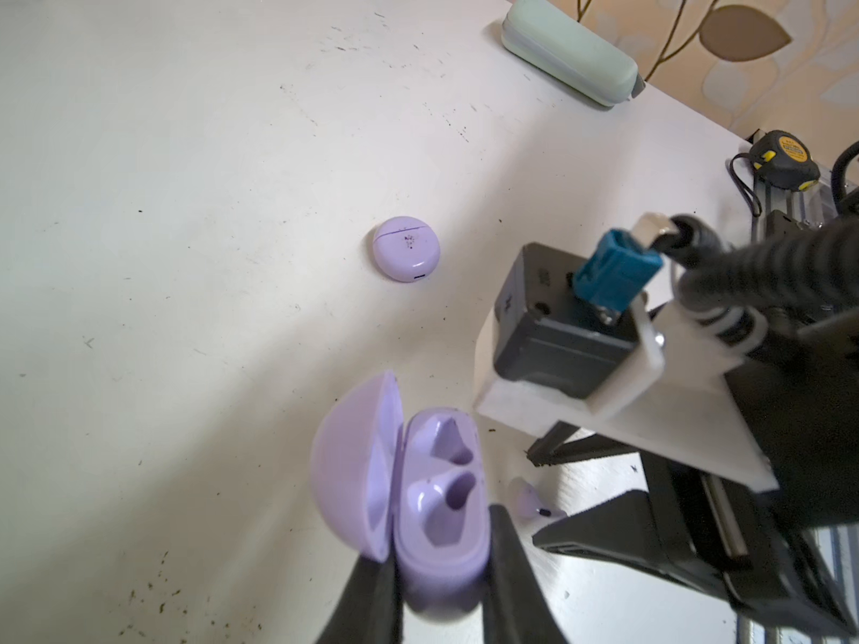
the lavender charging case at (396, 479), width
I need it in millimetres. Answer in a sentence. Edge to edge, the lavender charging case at (396, 479) spans 45 millimeters.
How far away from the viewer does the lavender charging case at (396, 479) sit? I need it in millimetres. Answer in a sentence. Judging by eye, the lavender charging case at (396, 479) is 85 millimeters from the camera.
